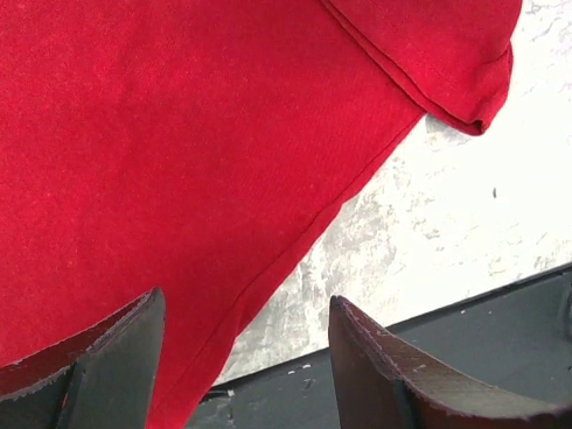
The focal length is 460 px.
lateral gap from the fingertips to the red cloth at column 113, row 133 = Left 7.2 cm
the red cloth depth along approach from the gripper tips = 11.2 cm
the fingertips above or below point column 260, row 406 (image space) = Above
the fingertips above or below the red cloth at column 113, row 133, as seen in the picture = Below
